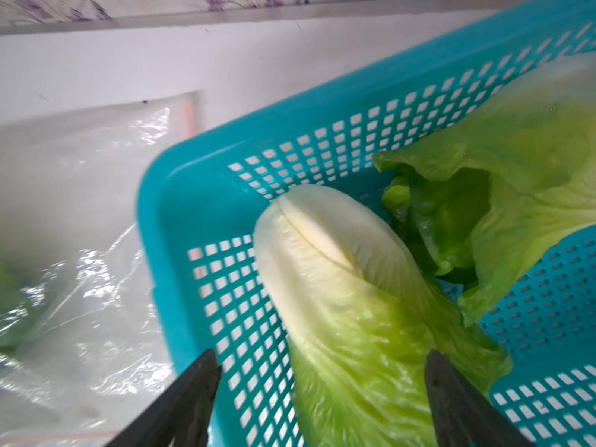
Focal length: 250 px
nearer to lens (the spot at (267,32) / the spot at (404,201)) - The spot at (404,201)
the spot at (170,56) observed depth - 25.1 cm
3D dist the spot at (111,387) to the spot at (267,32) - 35.1 cm
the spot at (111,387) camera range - 26.2 cm
